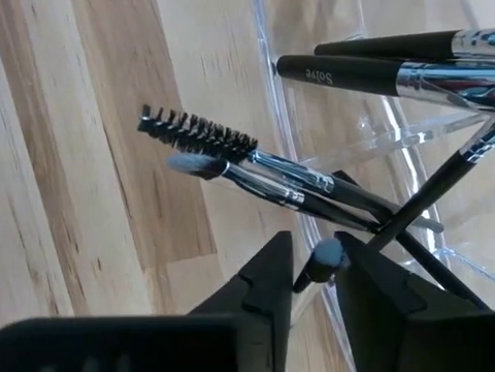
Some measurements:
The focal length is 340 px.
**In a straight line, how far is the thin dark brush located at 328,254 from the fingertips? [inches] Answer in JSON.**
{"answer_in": 0.6}

